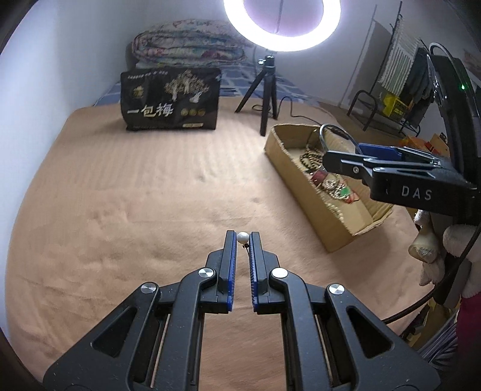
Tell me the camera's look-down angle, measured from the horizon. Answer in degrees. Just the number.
50
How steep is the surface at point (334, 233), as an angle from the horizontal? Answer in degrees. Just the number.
84
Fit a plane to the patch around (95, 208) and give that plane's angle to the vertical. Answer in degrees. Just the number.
90
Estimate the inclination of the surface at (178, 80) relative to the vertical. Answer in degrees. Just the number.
4
